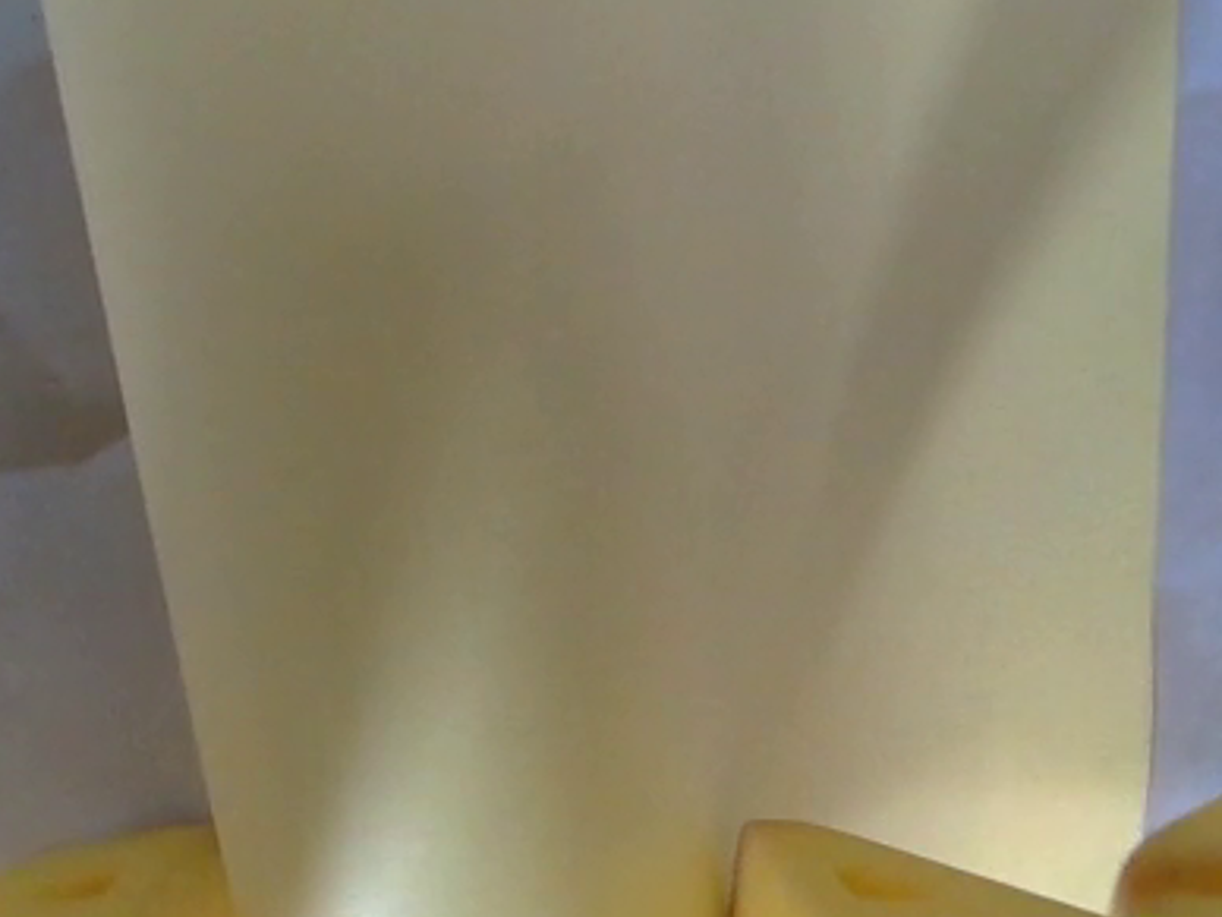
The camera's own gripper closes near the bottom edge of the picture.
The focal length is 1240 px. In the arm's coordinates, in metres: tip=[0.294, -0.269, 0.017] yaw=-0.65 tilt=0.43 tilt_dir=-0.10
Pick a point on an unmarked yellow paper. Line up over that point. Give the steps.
Unmarked yellow paper: at (615, 77)
Where the gripper would land: (475, 879)
Gap right in the picture ≈ 0.009 m
Gap up in the picture ≈ 0.059 m
Picture right, in the arm's axes = (cos(yaw), sin(yaw)) = (cos(-0.65), sin(-0.65)) = (0.796, -0.605)
Picture up, in the arm's axes = (-sin(yaw), cos(yaw)) = (0.605, 0.796)
Move = gap right * picture right + gap up * picture up = 0.009 * (0.796, -0.605) + 0.059 * (0.605, 0.796) = (0.043, 0.042) m
Target = tip + move = (0.294, -0.269) + (0.043, 0.042) = (0.337, -0.227) m
Length of the move = sqrt(0.043^2 + 0.042^2) = 0.060 m
Already lined up (within 0.02 m)? 0.060 >= 0.02, so no
